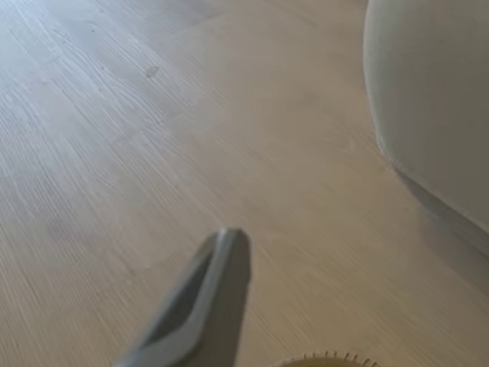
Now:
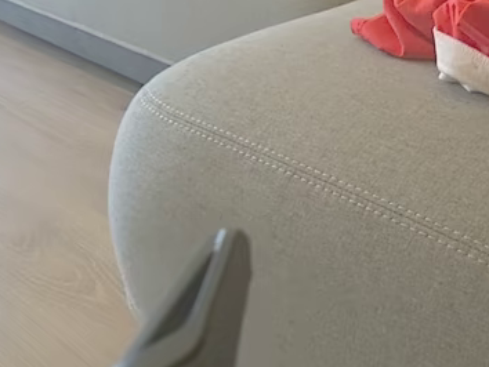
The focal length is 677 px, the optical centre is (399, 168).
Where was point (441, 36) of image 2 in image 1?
out of view
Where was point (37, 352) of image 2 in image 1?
[306, 188]
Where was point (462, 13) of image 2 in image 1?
out of view
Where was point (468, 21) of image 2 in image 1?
out of view
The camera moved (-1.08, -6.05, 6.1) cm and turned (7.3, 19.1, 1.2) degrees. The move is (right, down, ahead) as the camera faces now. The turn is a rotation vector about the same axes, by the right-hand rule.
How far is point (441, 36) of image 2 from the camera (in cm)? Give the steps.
Same point in image 1: out of view, so can't triangulate
Depth by eye ≈ 47.8 cm
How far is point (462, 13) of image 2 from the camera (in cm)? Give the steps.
Same point in image 1: out of view, so can't triangulate
Depth by eye ≈ 46.6 cm
